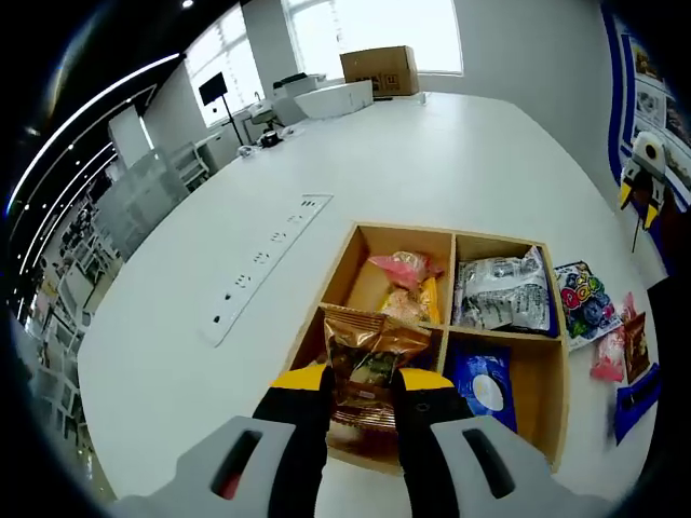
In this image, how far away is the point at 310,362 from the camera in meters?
0.156

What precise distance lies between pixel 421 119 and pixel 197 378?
88.3cm

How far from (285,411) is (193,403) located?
0.667 feet

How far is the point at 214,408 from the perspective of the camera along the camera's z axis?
0.512ft

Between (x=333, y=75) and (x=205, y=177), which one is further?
(x=205, y=177)

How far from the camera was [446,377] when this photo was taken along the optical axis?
124 mm

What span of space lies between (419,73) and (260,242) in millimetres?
2207

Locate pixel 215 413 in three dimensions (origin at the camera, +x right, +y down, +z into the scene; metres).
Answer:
(-0.141, 0.150, 0.152)

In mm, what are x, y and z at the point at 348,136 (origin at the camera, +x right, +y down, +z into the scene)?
(-30, -371, 597)

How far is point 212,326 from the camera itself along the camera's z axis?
22.5 centimetres

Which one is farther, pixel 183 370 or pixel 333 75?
pixel 333 75

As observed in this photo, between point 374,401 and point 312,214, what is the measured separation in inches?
11.35

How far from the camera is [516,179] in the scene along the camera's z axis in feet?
1.066

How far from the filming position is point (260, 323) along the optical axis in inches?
8.66

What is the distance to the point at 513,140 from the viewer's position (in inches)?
18.26

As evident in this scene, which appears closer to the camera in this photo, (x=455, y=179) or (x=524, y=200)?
(x=524, y=200)

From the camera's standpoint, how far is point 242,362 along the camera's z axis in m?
0.191
